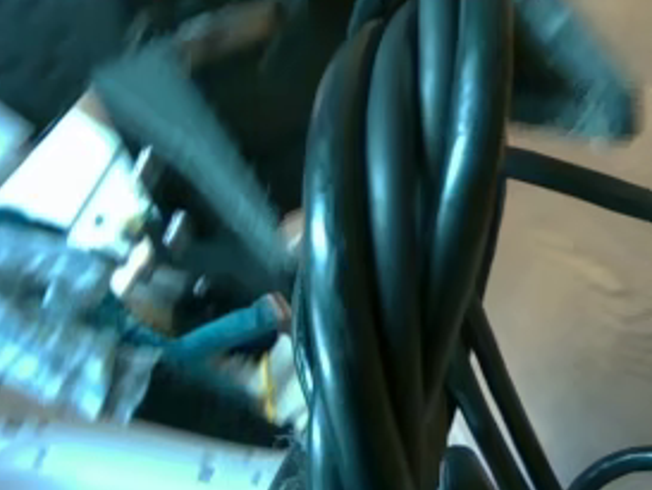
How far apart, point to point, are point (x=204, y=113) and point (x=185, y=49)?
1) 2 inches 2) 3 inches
1) 2 inches
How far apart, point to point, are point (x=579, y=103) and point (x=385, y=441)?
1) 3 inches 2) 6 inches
2) 6 inches
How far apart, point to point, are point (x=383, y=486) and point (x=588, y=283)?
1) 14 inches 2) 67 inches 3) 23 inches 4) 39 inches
3) 23 inches
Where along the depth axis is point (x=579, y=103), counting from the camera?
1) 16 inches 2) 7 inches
2) 7 inches
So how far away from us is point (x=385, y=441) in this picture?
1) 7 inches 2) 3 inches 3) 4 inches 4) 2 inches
2) 3 inches
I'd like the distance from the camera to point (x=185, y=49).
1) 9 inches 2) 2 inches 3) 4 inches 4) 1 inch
1) 9 inches
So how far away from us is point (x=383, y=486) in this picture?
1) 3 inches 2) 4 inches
1) 3 inches
